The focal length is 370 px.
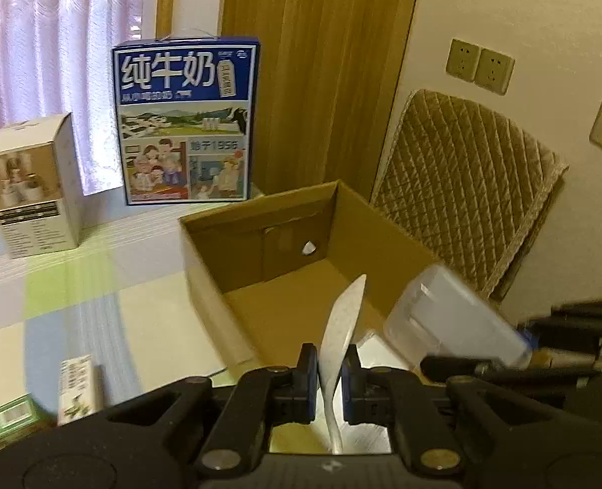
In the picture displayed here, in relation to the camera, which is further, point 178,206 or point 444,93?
point 444,93

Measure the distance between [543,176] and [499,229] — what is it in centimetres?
14.8

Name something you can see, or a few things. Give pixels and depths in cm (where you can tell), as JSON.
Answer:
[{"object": "quilted chair", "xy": [464, 184], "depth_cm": 75.7}, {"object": "open cardboard box", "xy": [218, 294], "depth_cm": 29.5}, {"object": "thin white packet", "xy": [341, 329]}, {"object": "blue milk carton box", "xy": [186, 118], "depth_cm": 53.8}, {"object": "small white product box", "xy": [33, 189], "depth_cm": 42.5}]

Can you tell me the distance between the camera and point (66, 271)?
1.537 feet

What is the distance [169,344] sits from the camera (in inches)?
15.86

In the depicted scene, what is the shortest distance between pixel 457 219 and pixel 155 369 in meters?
0.685

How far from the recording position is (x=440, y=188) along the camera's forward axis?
81.1 cm

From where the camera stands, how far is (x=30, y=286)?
434 millimetres

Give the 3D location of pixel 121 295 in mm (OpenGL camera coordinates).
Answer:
(-237, -64, -449)

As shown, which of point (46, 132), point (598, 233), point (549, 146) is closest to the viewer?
point (46, 132)

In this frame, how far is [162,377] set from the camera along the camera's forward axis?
1.206ft

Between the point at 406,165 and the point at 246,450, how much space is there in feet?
2.920

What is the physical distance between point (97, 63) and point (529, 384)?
147.7cm

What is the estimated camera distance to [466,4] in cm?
66.7

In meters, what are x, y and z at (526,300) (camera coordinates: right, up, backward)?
(0.528, -0.129, -0.759)

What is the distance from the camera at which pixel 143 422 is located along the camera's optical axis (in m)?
0.075

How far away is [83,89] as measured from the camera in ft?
3.699

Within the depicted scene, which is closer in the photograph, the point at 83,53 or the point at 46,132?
the point at 46,132
